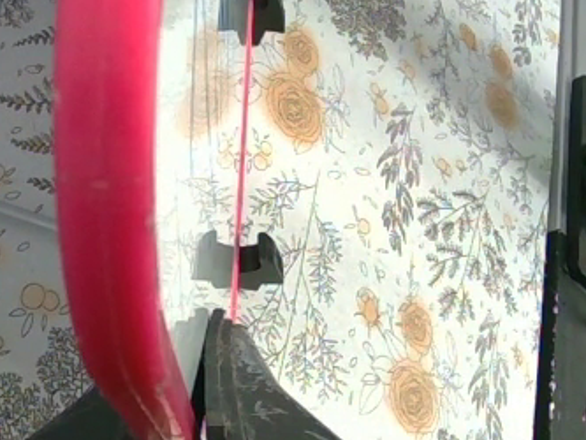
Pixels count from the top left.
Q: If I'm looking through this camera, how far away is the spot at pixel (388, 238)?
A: Around 17.6 inches
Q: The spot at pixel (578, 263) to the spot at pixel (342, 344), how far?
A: Around 9.8 inches
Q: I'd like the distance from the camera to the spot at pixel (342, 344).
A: Around 15.6 inches
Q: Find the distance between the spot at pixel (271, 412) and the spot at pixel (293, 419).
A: Around 0.1 inches
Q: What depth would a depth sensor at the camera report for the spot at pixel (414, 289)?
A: Around 17.7 inches
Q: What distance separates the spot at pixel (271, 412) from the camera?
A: Around 3.8 inches
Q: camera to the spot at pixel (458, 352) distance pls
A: Around 18.0 inches
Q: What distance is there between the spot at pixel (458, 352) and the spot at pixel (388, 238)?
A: Around 3.2 inches
